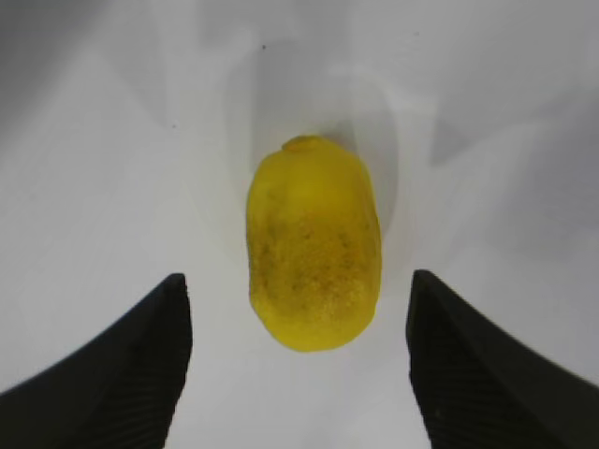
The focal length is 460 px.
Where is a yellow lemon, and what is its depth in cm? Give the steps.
Pixel: (314, 243)
Edges: (311, 134), (317, 350)
Span in the image = √((317 − 311)² + (350 − 134)²) = 216 px
Real span ≈ 6.4 cm
Depth = focal length × real span / span in the image = 460 × 6.4 / 216 = 13.6 cm
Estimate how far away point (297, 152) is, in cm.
13.3
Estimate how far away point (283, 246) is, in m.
0.127
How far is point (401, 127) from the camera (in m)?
0.159
